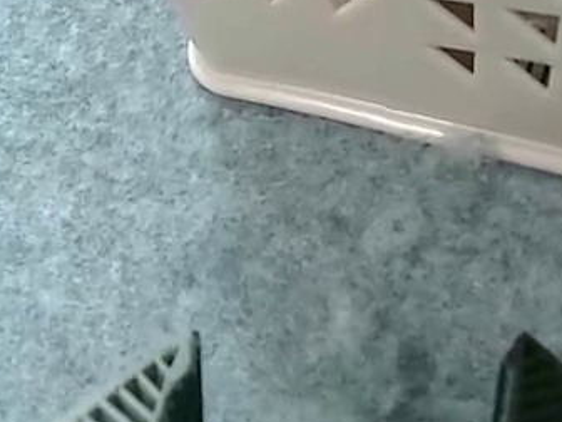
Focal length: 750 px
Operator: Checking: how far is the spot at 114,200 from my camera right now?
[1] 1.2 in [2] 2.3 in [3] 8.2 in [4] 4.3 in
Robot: [3] 8.2 in
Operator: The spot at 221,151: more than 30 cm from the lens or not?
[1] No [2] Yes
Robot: [1] No
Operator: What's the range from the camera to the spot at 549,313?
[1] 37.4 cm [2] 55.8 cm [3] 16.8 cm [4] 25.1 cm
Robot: [3] 16.8 cm
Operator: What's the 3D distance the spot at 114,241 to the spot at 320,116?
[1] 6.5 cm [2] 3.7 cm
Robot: [1] 6.5 cm
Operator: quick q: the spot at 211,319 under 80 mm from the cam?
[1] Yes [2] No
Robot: [2] No
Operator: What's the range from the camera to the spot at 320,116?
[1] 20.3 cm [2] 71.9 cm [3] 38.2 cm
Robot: [1] 20.3 cm
